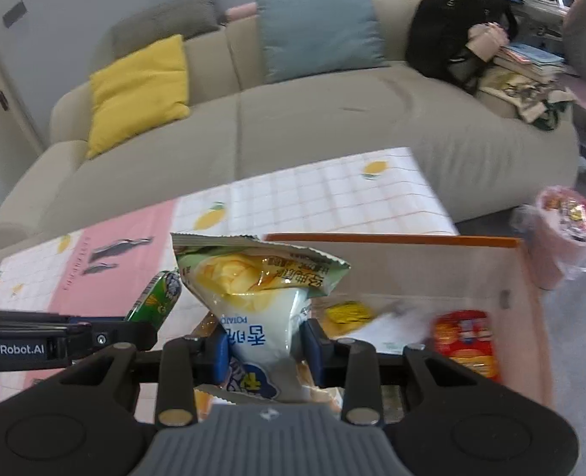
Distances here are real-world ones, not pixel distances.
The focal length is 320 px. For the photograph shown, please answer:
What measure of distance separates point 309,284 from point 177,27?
137.0 cm

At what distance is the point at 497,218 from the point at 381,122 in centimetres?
45.1

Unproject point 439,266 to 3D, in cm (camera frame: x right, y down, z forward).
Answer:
(16.7, 3.1, 33.6)

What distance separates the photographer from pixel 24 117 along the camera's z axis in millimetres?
2119

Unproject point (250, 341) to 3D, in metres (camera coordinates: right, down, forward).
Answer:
(-0.015, 0.038, 0.114)

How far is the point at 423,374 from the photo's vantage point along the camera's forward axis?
0.235 ft

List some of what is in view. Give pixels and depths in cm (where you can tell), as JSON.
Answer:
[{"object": "grey sofa", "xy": [317, 108], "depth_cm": 82.6}, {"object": "black backpack", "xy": [455, 26], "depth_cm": 73.3}, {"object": "green sausage", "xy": [155, 304]}, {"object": "yellow-and-white potato chip bag", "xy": [255, 286], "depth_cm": 12.5}]

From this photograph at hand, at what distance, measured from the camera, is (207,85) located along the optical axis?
114.5cm

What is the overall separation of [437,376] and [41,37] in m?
1.946

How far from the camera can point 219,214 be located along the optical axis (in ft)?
1.991

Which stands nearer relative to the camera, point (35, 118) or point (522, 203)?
point (522, 203)

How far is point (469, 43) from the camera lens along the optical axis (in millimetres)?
725

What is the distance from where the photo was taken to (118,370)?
0.222ft

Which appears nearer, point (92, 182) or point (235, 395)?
point (235, 395)

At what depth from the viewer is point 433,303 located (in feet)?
1.238

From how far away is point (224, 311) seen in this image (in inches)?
4.68

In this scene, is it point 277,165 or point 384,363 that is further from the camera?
point 277,165

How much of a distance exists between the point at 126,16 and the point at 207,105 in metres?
0.715
